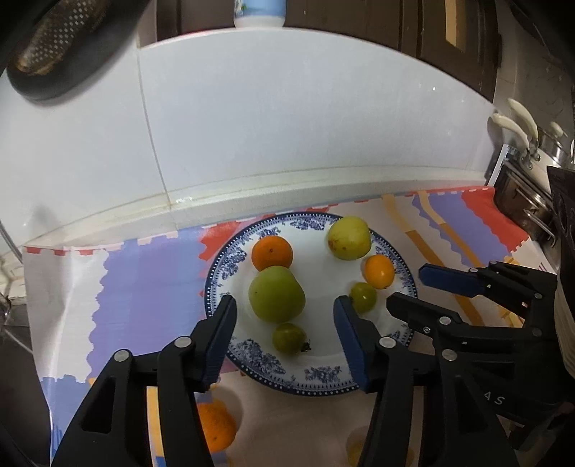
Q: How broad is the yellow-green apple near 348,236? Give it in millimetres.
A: 47 millimetres.
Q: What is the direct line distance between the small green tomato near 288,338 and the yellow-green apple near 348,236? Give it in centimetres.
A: 11.7 centimetres.
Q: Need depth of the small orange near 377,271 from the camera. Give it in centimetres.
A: 20.3 centimetres.
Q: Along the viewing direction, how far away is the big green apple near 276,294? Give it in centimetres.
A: 16.8 centimetres.
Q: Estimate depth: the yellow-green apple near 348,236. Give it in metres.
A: 0.218 metres.
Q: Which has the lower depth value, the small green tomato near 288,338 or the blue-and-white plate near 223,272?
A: The small green tomato.
